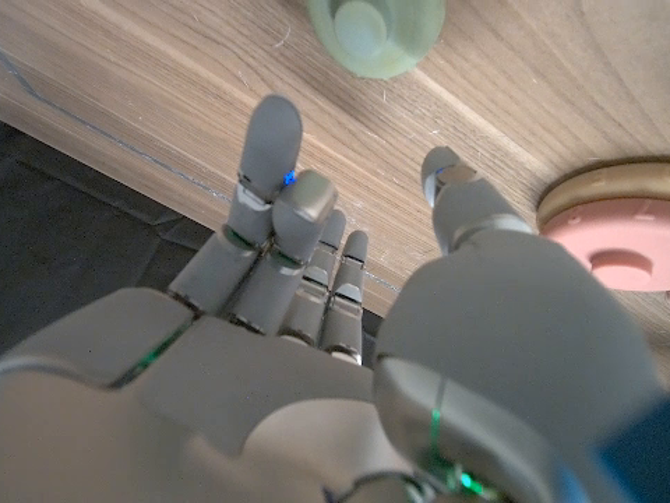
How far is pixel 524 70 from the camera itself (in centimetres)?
15.6

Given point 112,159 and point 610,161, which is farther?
point 112,159

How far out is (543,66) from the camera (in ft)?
0.497

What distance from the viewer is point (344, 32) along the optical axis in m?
0.142

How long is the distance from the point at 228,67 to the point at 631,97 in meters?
0.235

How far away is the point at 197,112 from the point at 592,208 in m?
0.315

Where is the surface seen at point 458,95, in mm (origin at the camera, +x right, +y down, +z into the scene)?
(68, -80, 180)

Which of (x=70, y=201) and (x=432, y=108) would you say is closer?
(x=432, y=108)

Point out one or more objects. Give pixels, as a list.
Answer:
- pale green ring (374, 31)

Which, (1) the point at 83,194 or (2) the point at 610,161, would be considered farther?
(1) the point at 83,194

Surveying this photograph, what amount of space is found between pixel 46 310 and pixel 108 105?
1.451 feet

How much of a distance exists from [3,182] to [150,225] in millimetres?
275

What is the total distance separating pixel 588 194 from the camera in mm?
184

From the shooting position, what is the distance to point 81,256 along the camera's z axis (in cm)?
60.8

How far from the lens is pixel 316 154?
0.283m

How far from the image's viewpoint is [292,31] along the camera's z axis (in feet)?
0.602

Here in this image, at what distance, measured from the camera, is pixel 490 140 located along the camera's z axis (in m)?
0.198

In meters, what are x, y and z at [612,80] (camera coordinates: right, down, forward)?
(0.122, -0.070, 0.146)
